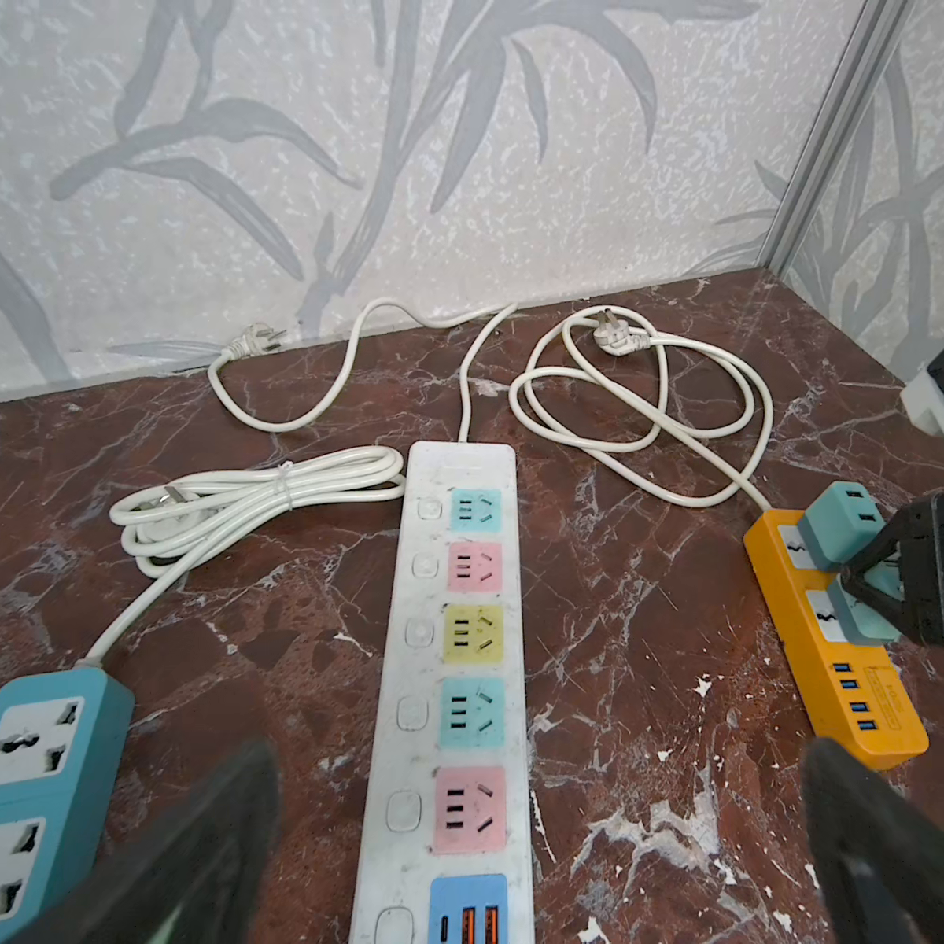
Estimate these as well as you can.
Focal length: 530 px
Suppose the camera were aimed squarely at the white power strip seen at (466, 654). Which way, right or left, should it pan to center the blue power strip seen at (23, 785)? left
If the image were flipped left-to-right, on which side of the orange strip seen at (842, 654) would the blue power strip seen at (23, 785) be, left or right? right
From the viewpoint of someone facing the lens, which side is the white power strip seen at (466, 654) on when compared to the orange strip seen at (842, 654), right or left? right
